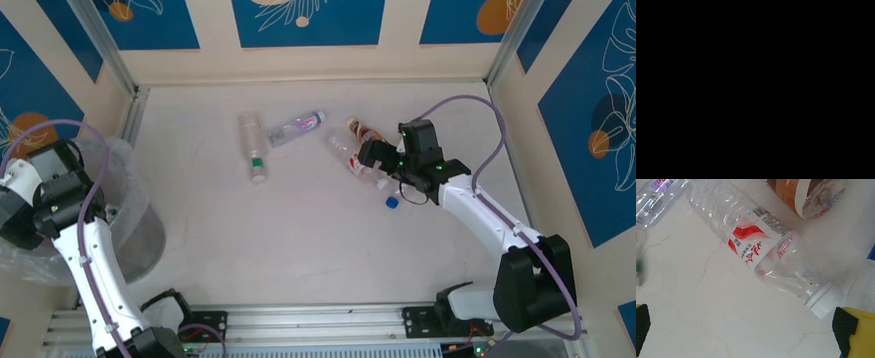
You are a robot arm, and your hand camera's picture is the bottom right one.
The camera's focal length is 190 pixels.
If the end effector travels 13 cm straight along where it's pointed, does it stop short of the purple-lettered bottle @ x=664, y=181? Yes.
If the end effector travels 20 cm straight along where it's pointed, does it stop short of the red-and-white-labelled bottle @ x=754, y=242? No.
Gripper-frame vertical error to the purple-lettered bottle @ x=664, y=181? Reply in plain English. Looks like 2.9 cm up.
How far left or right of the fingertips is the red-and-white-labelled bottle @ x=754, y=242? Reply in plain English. I'd say 1.3 cm to the right.
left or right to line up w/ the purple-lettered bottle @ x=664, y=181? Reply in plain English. Should be left.
